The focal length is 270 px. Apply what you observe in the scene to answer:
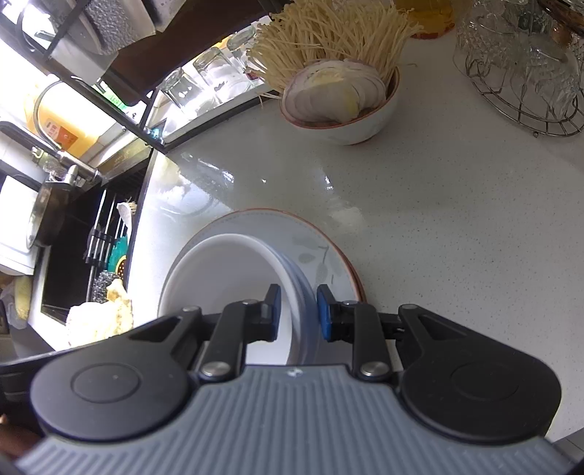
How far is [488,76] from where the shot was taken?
211 mm

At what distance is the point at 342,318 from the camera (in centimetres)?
9.5

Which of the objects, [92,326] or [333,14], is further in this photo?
[92,326]

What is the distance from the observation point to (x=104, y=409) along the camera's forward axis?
34 millimetres

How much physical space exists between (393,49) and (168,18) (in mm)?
266

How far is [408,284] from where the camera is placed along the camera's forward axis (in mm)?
202

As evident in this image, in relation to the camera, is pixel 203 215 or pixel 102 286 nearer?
pixel 203 215

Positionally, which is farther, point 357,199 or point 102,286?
point 102,286

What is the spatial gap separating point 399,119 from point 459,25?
127 millimetres

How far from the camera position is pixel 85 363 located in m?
0.04

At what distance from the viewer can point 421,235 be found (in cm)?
21.0

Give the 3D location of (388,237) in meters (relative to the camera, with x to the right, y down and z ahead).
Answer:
(0.079, 0.011, 0.223)

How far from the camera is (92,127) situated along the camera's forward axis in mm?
578

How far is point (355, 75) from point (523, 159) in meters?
0.18

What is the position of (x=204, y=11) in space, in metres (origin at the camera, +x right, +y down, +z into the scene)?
(-0.123, -0.285, 0.264)

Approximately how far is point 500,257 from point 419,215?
0.271ft

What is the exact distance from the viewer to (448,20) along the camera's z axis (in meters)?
0.26
